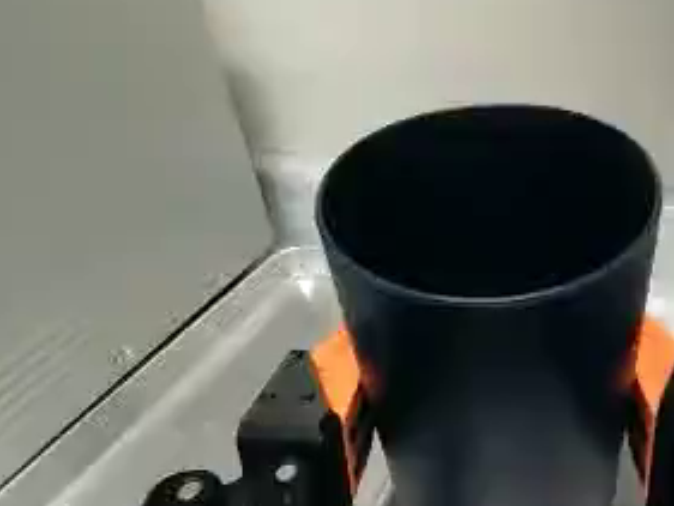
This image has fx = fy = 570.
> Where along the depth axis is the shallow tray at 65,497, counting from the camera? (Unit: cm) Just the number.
44.3
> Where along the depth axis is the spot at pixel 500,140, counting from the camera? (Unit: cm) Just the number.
15.6
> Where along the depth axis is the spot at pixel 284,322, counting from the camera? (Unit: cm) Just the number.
56.3
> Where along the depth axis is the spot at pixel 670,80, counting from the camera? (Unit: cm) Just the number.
37.6
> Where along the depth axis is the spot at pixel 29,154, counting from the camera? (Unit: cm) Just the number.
40.3
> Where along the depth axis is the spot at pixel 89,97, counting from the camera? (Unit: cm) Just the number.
42.7
